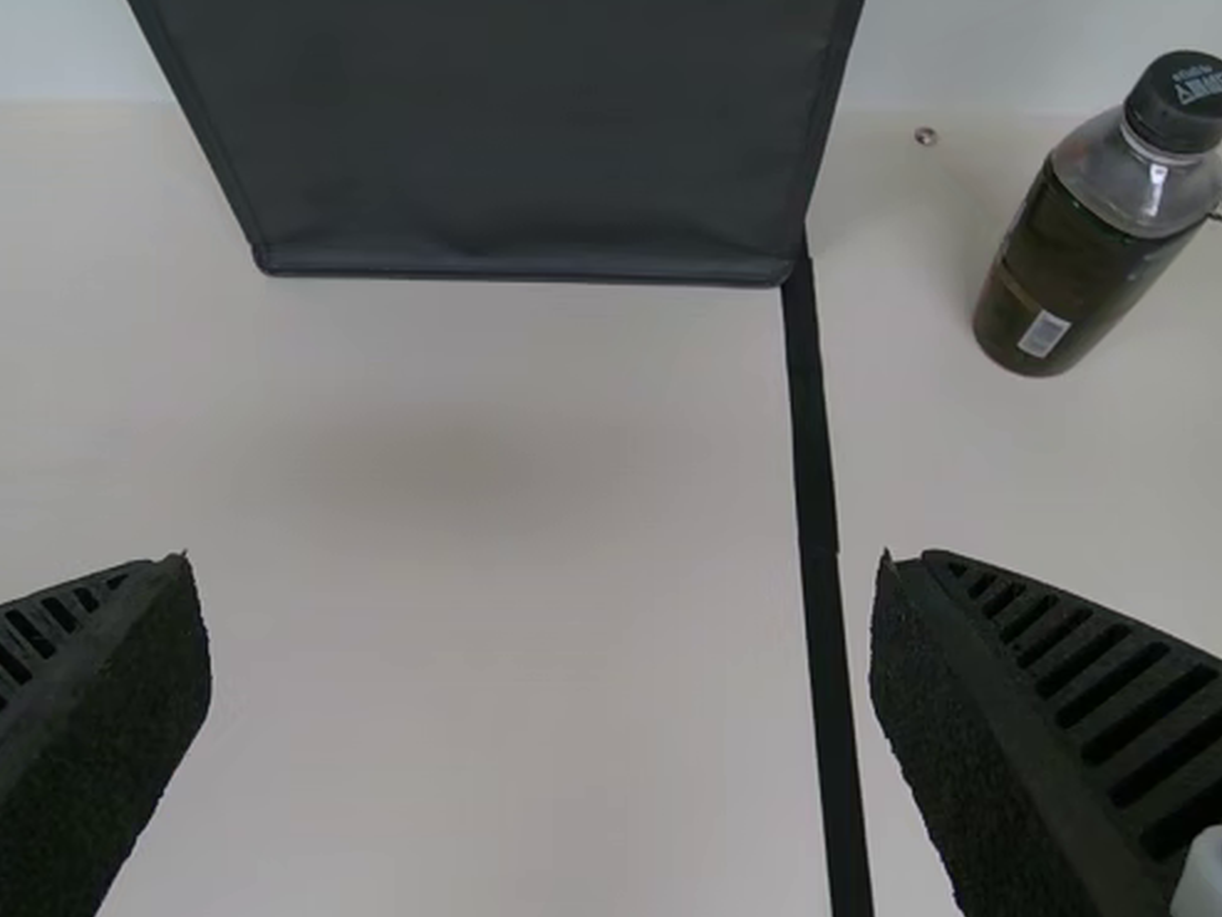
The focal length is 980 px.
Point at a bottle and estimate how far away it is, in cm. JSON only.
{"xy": [1134, 184], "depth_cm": 40.0}
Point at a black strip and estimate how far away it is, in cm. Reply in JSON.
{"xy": [801, 345], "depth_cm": 52.1}
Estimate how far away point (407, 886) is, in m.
0.404
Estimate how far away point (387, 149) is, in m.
0.462
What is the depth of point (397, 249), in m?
0.527
